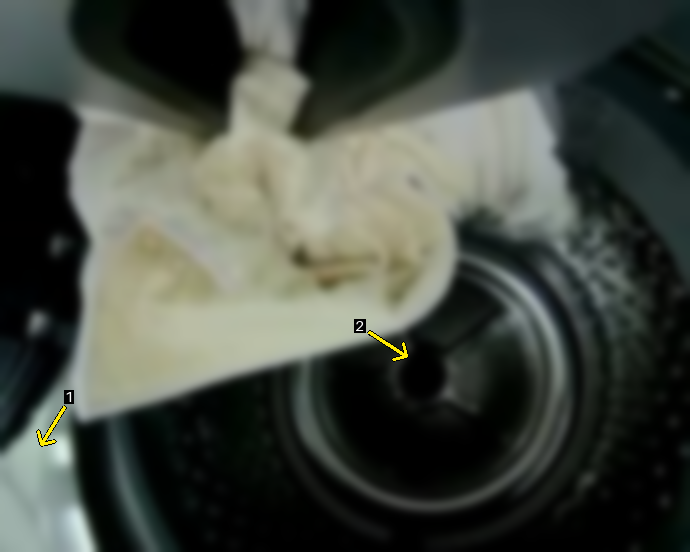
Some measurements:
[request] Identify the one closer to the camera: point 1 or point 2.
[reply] point 1
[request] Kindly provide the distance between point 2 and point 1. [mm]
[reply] 555
